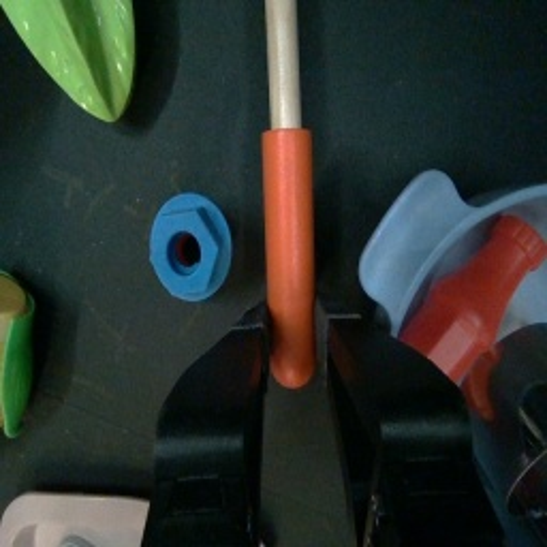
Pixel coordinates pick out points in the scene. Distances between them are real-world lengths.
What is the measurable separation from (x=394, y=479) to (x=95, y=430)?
0.174 m

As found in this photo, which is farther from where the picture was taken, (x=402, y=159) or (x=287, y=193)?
(x=402, y=159)

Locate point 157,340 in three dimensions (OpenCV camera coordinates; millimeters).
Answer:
(-63, 28, 179)

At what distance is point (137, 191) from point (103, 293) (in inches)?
1.77

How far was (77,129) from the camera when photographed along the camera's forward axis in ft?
0.552

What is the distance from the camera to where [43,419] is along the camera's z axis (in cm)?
18.5

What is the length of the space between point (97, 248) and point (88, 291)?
0.018 m

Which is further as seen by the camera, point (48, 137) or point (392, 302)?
point (48, 137)

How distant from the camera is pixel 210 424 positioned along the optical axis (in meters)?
0.071

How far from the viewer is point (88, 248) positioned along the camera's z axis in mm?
174

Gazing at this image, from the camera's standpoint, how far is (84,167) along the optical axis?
0.170m

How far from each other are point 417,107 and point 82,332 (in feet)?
0.637

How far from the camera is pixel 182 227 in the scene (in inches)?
5.29

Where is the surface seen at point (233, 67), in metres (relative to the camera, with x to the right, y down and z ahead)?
(-0.020, -0.075, 0.164)

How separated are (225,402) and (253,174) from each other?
111 millimetres

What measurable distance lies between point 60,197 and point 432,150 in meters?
0.190

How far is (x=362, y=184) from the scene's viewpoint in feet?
0.553

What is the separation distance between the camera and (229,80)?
165 mm

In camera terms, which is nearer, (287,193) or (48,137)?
(287,193)

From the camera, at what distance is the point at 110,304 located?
17.7cm

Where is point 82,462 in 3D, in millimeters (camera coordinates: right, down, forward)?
(-109, 81, 187)
